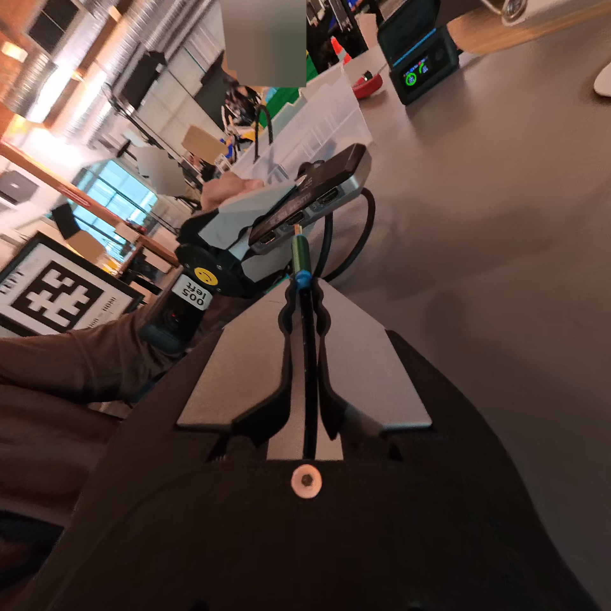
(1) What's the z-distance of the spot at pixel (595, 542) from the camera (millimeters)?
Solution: 86 millimeters.
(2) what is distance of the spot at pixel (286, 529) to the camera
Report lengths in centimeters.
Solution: 4.4 centimeters.
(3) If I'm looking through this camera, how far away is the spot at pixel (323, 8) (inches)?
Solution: 123.1 inches.
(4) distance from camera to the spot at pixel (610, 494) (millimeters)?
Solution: 89 millimeters.
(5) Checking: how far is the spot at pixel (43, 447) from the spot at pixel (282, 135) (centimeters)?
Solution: 47.7 centimeters.
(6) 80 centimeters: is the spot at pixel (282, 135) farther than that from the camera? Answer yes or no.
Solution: No.
